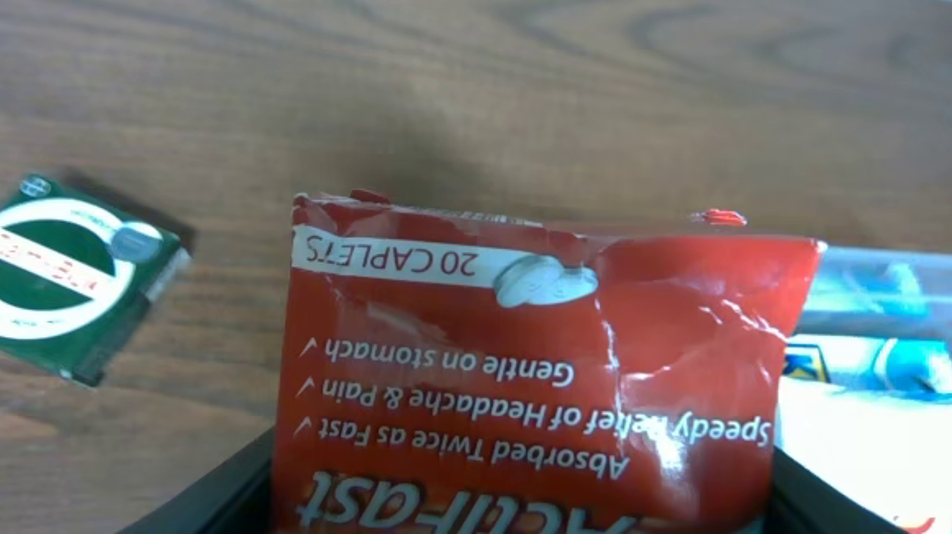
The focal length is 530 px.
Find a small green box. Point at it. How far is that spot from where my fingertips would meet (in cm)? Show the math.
Where the fingertips would meet: at (489, 428), depth ≈ 9.5 cm
Small green box: at (72, 266), depth ≈ 19.8 cm
Ahead = object depth − fingertip depth = 19.8 − 9.5 = 10.3 cm
Right of the fingertips ≈ -15.8 cm
Down from the fingertips ≈ -2.4 cm
Total distance = √(ahead² + right² + down²) = √(10.3² + (-15.8)² + (-2.4)²) = 19.0 cm
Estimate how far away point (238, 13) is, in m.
0.30
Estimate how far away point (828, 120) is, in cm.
38.2
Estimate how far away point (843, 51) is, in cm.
42.3
